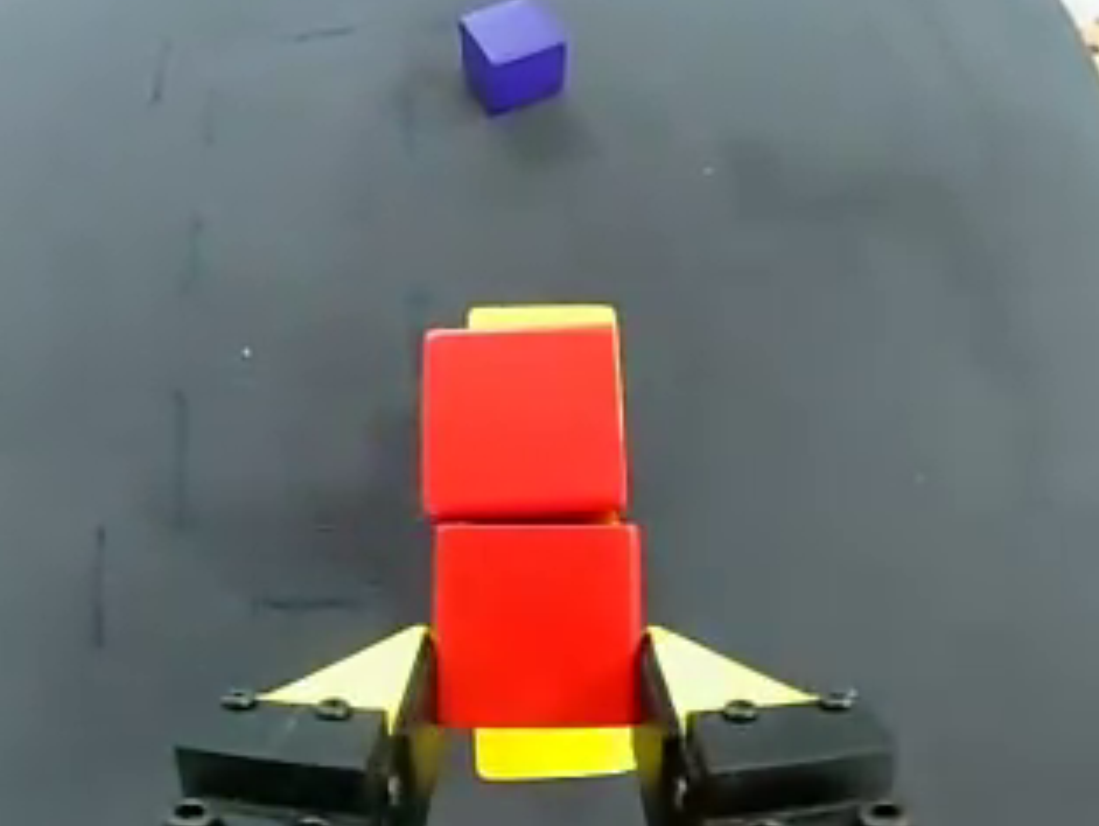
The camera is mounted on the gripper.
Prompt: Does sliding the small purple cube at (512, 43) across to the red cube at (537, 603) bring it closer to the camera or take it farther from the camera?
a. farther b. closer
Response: b. closer

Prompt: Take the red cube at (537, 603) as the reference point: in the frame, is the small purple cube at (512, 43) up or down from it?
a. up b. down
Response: a. up

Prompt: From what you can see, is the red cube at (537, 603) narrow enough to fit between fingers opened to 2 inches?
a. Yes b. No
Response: a. Yes

